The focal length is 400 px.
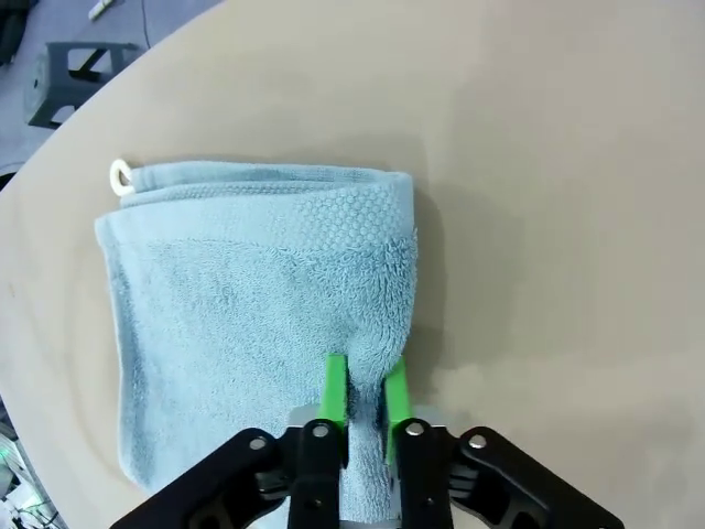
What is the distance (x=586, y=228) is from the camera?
125 mm

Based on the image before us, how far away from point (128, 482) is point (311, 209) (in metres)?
0.331

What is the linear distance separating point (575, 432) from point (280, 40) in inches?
8.28

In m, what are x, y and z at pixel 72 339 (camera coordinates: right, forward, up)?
(-0.235, 0.271, -0.055)

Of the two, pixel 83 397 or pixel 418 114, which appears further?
pixel 83 397

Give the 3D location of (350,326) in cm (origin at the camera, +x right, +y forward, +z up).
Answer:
(-0.1, 14.2, -1.9)

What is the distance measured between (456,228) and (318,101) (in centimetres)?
7.5

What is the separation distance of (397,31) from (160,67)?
13.2 cm

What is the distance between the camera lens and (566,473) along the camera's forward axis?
5.70 inches

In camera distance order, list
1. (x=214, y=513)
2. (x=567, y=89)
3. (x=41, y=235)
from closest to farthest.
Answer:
(x=214, y=513), (x=567, y=89), (x=41, y=235)

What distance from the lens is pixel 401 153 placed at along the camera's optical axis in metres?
0.144

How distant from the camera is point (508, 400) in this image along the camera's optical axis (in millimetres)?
149

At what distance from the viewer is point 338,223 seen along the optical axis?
0.132m

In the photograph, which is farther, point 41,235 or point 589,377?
point 41,235

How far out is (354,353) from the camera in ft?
0.466

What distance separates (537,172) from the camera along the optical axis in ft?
0.418

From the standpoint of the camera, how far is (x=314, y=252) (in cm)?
14.0

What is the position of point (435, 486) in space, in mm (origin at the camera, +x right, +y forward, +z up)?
(18, 80, -48)

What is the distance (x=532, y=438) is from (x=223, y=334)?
5.61 inches

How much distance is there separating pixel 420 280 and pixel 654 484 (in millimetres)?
151

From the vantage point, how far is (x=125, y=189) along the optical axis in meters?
0.200

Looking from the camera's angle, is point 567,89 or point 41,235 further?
point 41,235

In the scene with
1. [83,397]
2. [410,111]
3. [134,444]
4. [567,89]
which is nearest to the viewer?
[567,89]
